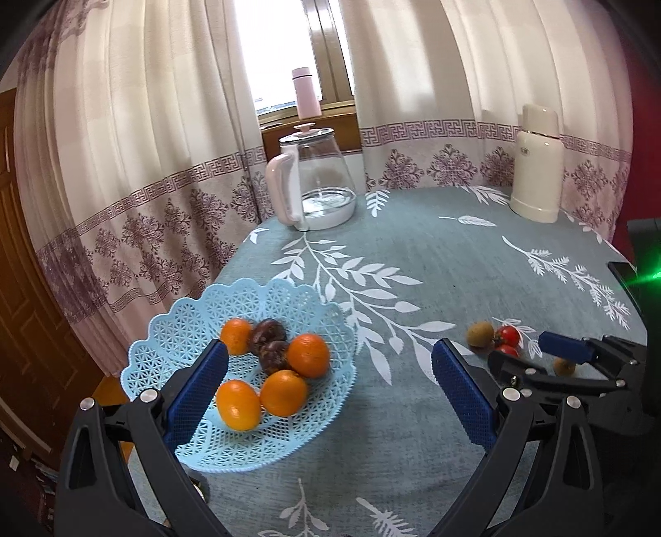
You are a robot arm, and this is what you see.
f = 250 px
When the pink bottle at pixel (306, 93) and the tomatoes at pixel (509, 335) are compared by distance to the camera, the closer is the tomatoes.
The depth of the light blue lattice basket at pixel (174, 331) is 9.4 in.
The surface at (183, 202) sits 25.8 in from the camera.
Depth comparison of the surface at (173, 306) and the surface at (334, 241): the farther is the surface at (334, 241).
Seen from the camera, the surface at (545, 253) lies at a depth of 11.9 in.
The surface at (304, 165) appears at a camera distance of 17.8 in.
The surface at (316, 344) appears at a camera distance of 8.0 in.
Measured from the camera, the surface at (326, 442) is 6.6 in away.
